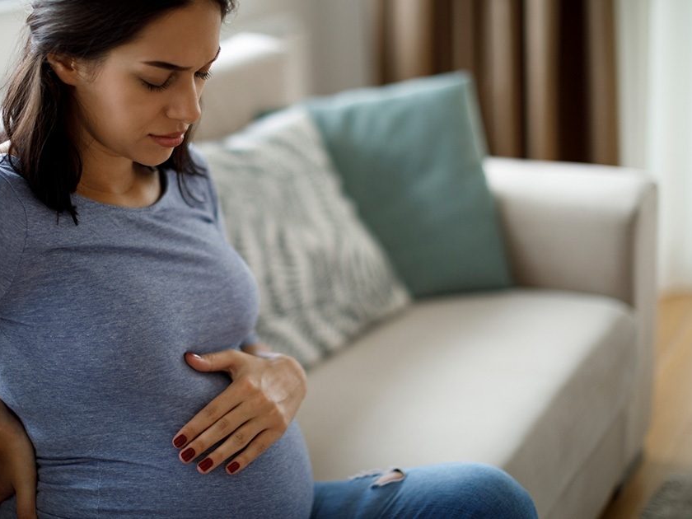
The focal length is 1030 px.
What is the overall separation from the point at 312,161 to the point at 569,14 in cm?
134

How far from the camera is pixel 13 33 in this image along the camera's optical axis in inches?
84.1

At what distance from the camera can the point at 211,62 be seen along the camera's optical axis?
1.22 meters

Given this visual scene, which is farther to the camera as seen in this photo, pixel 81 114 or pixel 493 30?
pixel 493 30

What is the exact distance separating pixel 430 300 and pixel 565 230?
324 mm

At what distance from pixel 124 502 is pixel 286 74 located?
1.39m

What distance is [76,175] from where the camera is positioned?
1.15 m

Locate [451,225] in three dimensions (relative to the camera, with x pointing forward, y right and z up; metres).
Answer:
(2.23, 0.23, 0.07)

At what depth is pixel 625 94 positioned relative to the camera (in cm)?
319

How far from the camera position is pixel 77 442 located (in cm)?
116

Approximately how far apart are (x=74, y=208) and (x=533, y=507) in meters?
0.71

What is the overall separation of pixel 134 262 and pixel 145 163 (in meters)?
0.12

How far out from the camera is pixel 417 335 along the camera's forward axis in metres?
2.03

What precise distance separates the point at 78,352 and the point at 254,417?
246 mm

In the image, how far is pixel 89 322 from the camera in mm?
1124

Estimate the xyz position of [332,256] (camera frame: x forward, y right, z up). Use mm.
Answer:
(1992, -26, 6)

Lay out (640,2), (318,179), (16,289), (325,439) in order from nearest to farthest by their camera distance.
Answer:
(16,289) → (325,439) → (318,179) → (640,2)

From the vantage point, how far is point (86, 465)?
1.17m

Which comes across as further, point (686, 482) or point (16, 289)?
point (686, 482)

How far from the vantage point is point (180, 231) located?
129cm

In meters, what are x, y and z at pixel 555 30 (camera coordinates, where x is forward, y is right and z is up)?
(3.04, 0.61, 0.67)

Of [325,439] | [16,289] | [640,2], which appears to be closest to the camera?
[16,289]

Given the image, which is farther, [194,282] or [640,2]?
[640,2]
